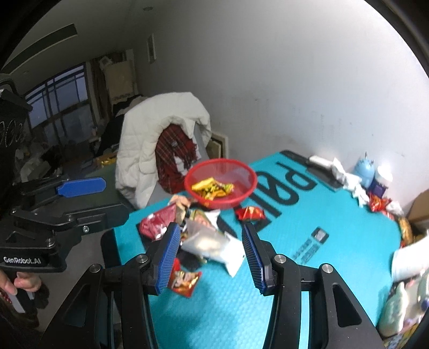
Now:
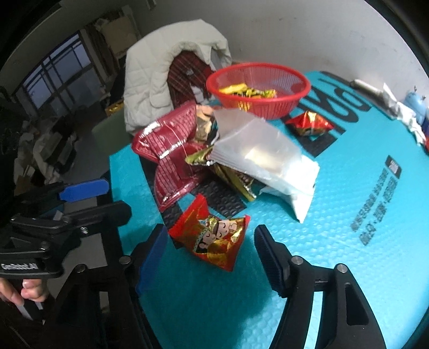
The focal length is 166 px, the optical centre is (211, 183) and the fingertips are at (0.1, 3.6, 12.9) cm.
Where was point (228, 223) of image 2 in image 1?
[190, 274]
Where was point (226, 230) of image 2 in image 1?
[189, 278]
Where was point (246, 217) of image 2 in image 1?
[199, 272]
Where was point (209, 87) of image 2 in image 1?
[186, 184]
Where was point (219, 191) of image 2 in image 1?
[187, 256]
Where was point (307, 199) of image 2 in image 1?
[237, 264]
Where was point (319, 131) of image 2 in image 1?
[256, 219]
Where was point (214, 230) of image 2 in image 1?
[182, 277]
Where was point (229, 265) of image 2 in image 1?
[189, 295]
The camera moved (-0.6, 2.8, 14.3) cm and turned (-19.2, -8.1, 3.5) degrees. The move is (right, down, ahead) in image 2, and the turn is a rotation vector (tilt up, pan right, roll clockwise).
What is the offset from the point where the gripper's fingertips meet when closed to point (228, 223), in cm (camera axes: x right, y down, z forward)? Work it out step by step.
Match in image 1: (190, 274)
Lens distortion: too large to triangulate
Depth ~ 13.9 cm
Right of the camera ~ 1.5 cm
Down from the camera ~ 3.5 cm
Offset = (right, down, depth) - fingertips = (1.5, 3.5, 13.9) - (0.1, 3.6, 12.9) = (1.4, -0.1, 1.0) cm
Between the fingers? maybe
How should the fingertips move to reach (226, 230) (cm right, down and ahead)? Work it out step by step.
Match in image 1: (189, 278)
Lens distortion: too large to triangulate
Depth ~ 13.8 cm
Right of the camera ~ 1.3 cm
Down from the camera ~ 4.1 cm
Offset = (right, down, depth) - fingertips = (1.3, 4.1, 13.8) - (0.1, 3.6, 12.9) = (1.2, 0.5, 0.9) cm
Between the fingers? maybe
